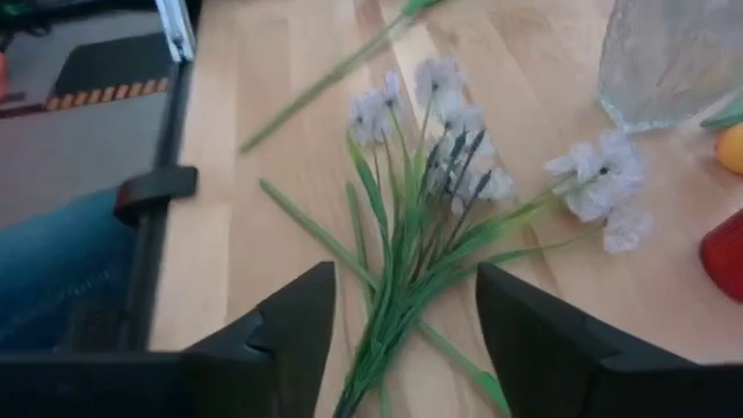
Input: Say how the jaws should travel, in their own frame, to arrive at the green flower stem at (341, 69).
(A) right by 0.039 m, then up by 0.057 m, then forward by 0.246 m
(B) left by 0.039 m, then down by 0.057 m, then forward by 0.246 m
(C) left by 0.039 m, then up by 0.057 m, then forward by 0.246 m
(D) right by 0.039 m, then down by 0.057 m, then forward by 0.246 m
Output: (C)
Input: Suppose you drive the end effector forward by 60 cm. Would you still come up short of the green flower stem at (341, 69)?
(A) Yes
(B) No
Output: (B)
